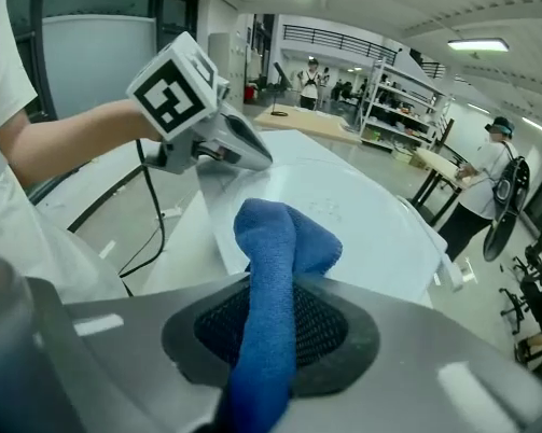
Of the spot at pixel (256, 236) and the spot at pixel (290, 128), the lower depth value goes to the spot at pixel (256, 236).
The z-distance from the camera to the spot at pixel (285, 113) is 1.51 m.
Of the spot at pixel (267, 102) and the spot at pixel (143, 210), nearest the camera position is the spot at pixel (143, 210).
